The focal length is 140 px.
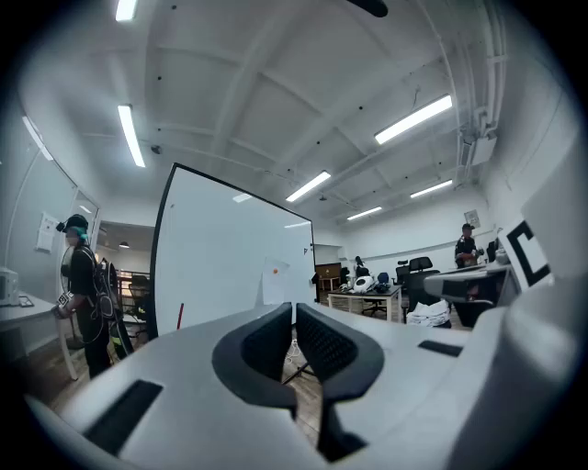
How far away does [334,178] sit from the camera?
374.5 centimetres

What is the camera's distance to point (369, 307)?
330.0cm

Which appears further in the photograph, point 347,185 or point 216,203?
point 347,185

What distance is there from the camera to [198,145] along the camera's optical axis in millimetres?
2492

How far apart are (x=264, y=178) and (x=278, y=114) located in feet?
6.43

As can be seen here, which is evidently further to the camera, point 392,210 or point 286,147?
point 392,210

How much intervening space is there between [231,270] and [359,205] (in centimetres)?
536.4

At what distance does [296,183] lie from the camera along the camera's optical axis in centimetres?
326.5

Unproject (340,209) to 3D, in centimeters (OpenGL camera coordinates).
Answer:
(202.4, 107.8, -581.1)

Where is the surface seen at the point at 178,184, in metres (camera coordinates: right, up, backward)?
(-0.536, 0.231, -0.518)

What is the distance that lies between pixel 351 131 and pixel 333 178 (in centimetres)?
151.3

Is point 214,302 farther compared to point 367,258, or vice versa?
point 367,258

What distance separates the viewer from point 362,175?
3.68m

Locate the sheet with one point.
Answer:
[276, 280]

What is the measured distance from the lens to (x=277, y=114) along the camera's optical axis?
212.4cm

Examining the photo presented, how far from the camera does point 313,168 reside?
358.4 cm

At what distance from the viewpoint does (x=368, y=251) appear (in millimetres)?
5596

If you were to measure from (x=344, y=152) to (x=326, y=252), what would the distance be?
4443 millimetres
